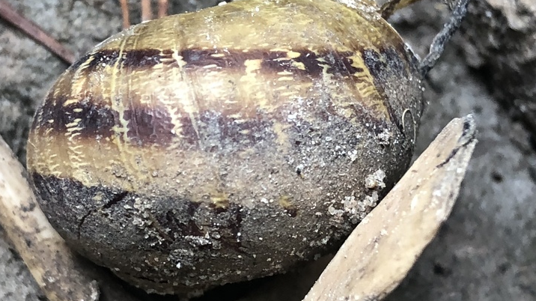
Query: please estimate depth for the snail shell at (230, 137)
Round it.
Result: 7 centimeters
